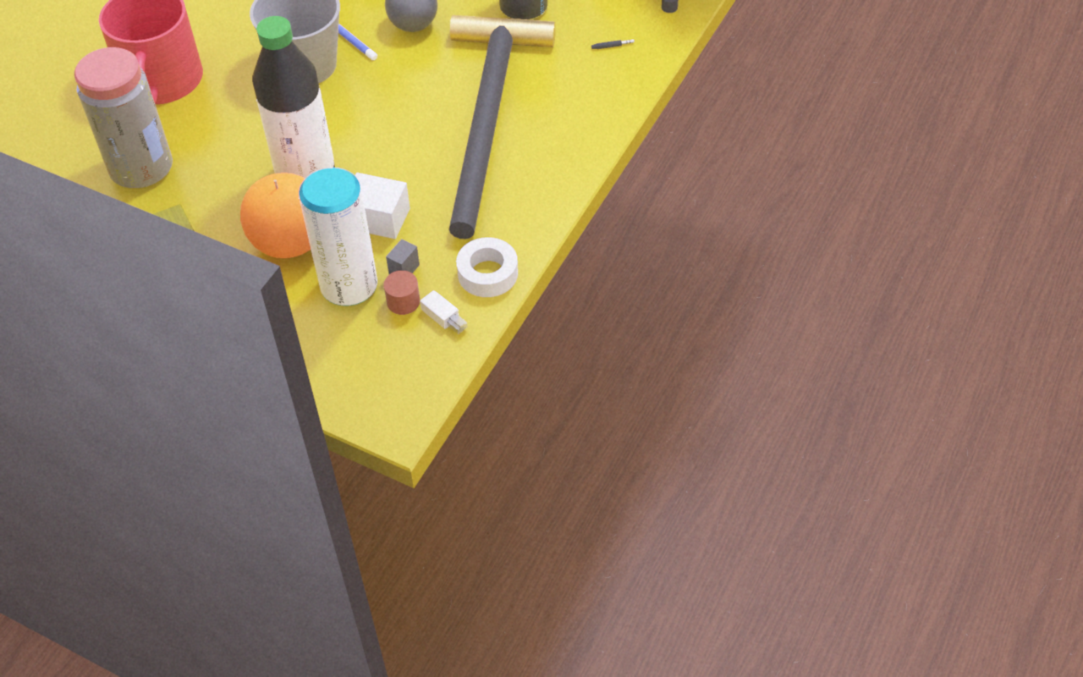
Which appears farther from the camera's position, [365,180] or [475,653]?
[475,653]

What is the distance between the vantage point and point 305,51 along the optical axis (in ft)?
4.643

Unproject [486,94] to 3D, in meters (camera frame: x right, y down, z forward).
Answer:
(-0.056, -0.247, 1.415)

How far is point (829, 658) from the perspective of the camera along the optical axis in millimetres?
1722

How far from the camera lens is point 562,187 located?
137.0 cm

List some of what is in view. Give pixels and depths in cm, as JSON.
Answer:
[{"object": "block", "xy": [403, 257], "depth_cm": 128.4}, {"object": "hammer", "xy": [487, 102], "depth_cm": 140.7}]

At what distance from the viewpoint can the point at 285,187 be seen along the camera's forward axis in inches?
50.28

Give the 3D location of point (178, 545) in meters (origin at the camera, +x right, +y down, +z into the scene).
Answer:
(-0.321, 0.183, 1.233)

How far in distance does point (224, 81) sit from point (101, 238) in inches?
25.58

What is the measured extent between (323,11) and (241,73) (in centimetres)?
11.0

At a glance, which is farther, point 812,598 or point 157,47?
point 812,598

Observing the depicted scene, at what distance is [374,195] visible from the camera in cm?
131.9

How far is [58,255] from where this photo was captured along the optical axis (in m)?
0.907

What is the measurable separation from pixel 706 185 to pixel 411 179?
36.03 inches

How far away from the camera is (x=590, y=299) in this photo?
207.0 centimetres

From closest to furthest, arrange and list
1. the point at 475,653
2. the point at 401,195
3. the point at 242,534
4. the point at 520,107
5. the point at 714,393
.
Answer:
the point at 242,534
the point at 401,195
the point at 520,107
the point at 475,653
the point at 714,393

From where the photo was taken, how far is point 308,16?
58.09 inches

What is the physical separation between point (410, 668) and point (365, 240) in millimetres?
697
